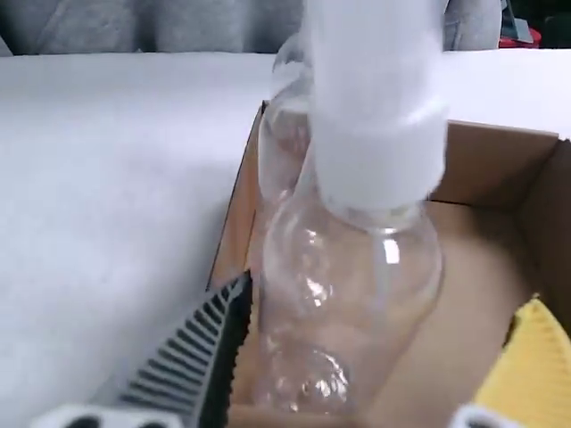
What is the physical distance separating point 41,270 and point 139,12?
220 mm

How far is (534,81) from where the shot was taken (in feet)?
1.486

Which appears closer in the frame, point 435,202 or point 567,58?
point 435,202

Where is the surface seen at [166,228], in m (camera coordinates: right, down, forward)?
(-0.066, 0.007, 0.224)

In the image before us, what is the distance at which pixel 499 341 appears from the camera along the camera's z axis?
0.606 ft

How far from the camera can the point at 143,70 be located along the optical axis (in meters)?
0.362

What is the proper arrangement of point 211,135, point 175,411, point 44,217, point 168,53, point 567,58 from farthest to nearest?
1. point 567,58
2. point 168,53
3. point 211,135
4. point 44,217
5. point 175,411

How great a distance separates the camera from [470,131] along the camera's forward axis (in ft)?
0.695

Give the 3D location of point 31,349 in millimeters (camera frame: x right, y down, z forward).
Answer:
(-104, 55, 166)

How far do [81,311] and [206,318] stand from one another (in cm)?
11.2

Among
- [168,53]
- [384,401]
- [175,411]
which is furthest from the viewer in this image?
[168,53]

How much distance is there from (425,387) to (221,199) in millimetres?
150

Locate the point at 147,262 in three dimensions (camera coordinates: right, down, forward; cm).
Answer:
(-7.0, 2.4, 20.5)

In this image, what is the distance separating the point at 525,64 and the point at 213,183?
44.2cm

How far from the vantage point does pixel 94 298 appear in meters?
0.186

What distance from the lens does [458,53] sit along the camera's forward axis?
1.562 ft

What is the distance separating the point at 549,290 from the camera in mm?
201

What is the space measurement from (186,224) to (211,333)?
14.2 centimetres

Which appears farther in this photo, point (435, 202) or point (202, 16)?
point (202, 16)

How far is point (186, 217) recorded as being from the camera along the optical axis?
23.3 cm

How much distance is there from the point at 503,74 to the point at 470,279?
348mm

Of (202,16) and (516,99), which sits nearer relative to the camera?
(202,16)

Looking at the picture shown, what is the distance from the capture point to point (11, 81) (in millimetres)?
327
